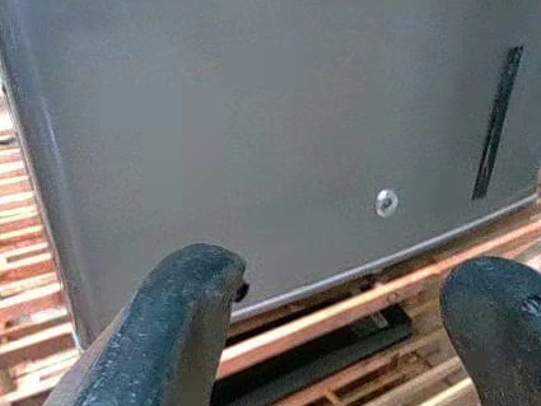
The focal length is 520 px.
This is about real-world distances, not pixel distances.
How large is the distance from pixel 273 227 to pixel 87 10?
148 millimetres

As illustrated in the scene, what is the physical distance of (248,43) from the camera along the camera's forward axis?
24.9cm

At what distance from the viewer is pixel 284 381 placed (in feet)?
1.477

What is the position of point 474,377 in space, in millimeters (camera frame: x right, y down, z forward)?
(38, 33, 93)

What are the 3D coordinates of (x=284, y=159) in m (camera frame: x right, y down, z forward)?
(0.008, -0.024, 0.287)

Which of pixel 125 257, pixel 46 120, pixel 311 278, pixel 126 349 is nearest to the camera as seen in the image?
pixel 126 349

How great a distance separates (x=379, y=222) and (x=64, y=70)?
0.701 feet

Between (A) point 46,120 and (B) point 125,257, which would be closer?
(A) point 46,120

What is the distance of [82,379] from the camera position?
0.062 meters

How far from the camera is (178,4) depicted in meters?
0.228

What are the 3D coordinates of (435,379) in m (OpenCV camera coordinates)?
(0.168, 0.180, 0.505)

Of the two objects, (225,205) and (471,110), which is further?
(471,110)

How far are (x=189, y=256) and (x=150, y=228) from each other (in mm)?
183

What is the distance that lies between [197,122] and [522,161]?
0.936 feet

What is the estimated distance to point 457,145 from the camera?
1.162ft

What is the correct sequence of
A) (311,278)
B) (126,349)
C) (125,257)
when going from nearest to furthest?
(126,349) < (125,257) < (311,278)

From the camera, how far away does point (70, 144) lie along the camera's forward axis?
233mm

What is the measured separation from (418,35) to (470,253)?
0.626ft

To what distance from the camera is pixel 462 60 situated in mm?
322

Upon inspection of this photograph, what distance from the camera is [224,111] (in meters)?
0.258

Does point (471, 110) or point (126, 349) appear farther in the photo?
point (471, 110)

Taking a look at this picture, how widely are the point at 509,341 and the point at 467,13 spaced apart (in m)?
0.281

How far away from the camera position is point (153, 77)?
235 mm
